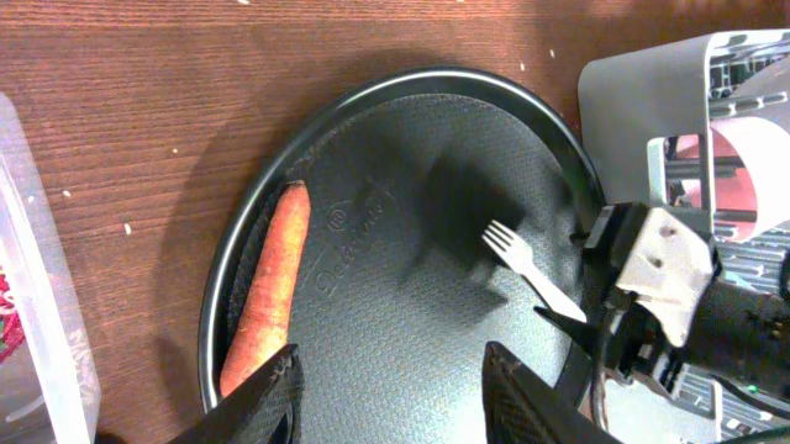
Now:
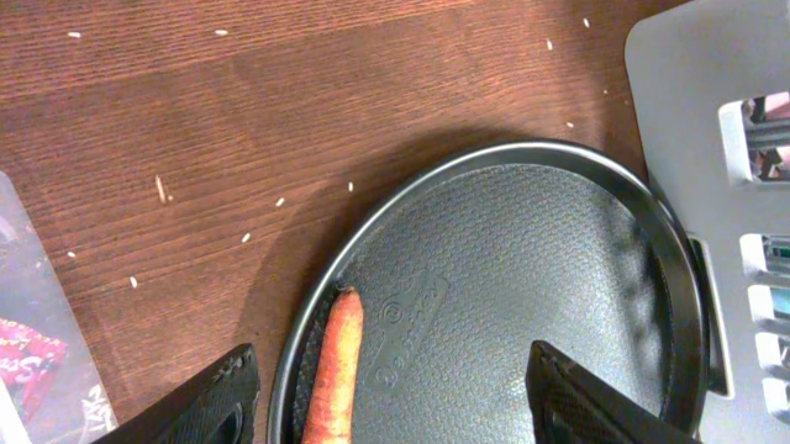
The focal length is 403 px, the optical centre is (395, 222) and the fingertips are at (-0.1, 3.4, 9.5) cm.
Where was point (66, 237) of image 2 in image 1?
[62, 175]
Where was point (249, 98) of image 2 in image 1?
[262, 67]
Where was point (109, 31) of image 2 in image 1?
out of view
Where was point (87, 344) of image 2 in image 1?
[73, 286]
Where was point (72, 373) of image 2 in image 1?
[57, 312]
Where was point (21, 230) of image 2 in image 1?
[18, 161]
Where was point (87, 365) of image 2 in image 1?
[70, 308]
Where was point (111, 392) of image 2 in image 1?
[91, 338]
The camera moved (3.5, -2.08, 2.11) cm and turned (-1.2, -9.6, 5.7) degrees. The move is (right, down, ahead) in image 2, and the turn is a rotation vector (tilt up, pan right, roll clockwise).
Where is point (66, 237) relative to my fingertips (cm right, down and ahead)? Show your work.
Match in image 1: (62, 175)
Lens distortion: small
Corrected for the turn = (62, 175) rotated by (1.2, 9.6, -5.7) degrees = (159, 199)
Shift in x = 159 - 66 = 93 px
Pixels from centre = 159 - 395 = -236 px
Depth = (focal length * move right - pixels from centre * move ahead) / shift = (403 * 3.5 - (-236) * 2.11) / 93 = (1410.5 - (-497.96)) / 93 = 1908.46 / 93 = 20.5 cm
Right of the camera: about -17.0 cm
Down from the camera: about 0.8 cm
From the fingertips = (right, down, depth) - fingertips = (-17.0, 0.8, 20.5) - (-0.1, 3.4, 9.5) = (-16.9, -2.6, 11.0) cm
Between the fingers? no
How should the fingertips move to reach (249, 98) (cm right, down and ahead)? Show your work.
Match in image 1: (262, 67)
Lens distortion: small
Corrected for the turn = (262, 67) rotated by (1.2, 9.6, -5.7) degrees = (318, 74)
Shift in x = 318 - 249 = 69 px
Pixels from centre = 318 - 395 = -77 px
Depth = (focal length * move right - pixels from centre * move ahead) / shift = (403 * 3.5 - (-77) * 2.11) / 69 = (1410.5 - (-162.47)) / 69 = 1572.97 / 69 = 22.8 cm
Right of the camera = (x - centre x) * depth / focal length = (249 - 395) * 22.8 / 403 = -8.3 cm
Down from the camera = (y - centre y) * depth / focal length = (98 - 222) * 22.8 / 403 = -7.0 cm
From the fingertips = (right, down, depth) - fingertips = (-8.3, -7.0, 22.8) - (-0.1, 3.4, 9.5) = (-8.2, -10.4, 13.3) cm
Between the fingers? no
